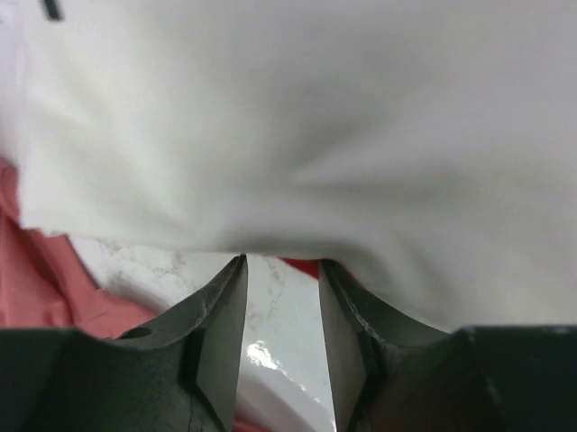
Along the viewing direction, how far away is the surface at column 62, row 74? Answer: 0.103 m
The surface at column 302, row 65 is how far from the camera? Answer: 0.117 m
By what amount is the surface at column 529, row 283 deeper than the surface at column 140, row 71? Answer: 0.027 m
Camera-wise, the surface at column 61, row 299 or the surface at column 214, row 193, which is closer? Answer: The surface at column 214, row 193
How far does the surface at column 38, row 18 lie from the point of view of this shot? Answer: 0.099 m
